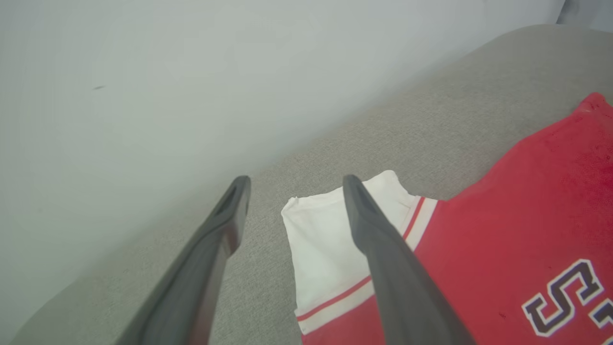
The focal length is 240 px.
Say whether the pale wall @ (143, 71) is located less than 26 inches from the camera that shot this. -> Yep
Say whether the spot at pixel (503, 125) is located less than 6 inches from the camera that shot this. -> Nope
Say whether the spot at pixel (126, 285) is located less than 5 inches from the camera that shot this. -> Nope
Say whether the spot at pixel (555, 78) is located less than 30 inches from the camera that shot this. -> Yep
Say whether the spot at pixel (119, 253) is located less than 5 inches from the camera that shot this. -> Nope
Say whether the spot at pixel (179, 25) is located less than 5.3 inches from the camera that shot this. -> Nope
